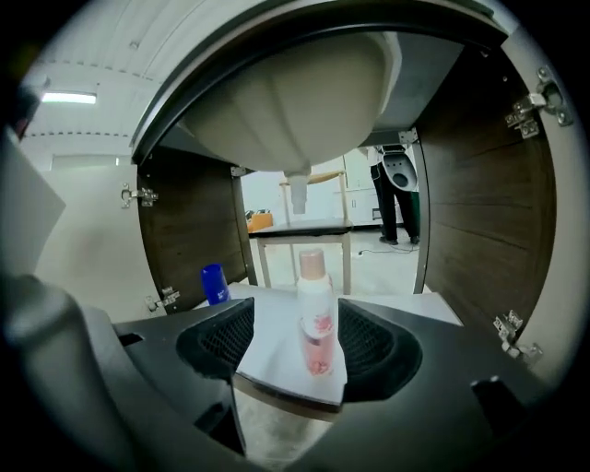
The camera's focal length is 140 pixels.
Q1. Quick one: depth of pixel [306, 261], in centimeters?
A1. 15.9

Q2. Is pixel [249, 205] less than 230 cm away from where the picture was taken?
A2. Nope

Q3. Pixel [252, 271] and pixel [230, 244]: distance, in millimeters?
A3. 179

